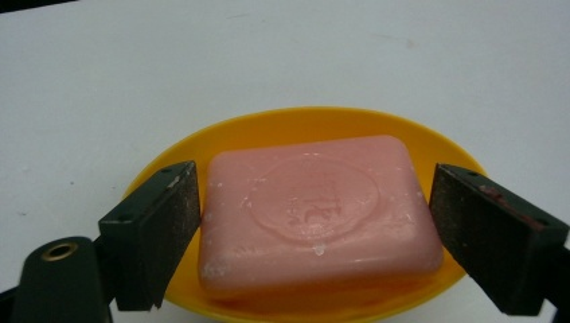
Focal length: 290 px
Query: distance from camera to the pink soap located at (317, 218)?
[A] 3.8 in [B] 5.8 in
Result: [A] 3.8 in
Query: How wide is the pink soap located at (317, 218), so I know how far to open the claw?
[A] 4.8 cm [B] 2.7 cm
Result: [A] 4.8 cm
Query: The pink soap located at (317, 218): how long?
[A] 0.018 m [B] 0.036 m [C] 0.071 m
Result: [C] 0.071 m
